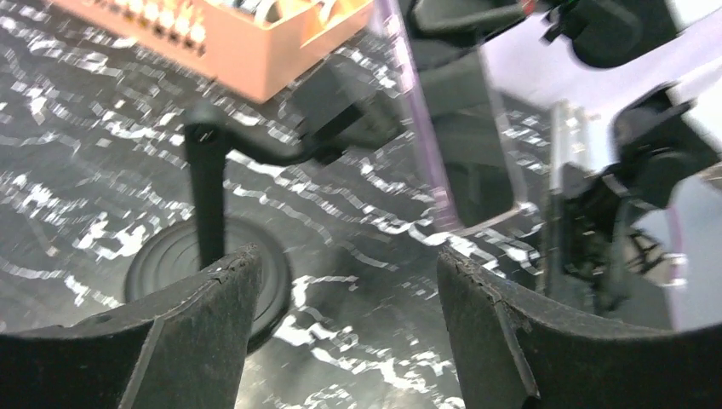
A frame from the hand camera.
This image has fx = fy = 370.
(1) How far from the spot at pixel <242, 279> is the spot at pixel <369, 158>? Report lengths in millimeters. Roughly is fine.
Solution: 303 mm.
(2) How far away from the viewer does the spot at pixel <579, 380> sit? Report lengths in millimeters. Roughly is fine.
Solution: 57 mm.
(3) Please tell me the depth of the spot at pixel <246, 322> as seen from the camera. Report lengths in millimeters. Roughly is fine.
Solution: 127 mm.
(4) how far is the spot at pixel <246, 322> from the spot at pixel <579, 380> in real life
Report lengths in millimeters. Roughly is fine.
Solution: 102 mm.
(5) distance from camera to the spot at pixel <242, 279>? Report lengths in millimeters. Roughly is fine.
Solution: 122 mm.
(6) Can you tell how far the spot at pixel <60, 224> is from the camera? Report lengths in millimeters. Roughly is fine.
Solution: 268 mm.
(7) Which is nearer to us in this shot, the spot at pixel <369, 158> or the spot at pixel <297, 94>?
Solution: The spot at pixel <297, 94>.
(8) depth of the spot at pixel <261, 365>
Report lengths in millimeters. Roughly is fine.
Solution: 239 mm.
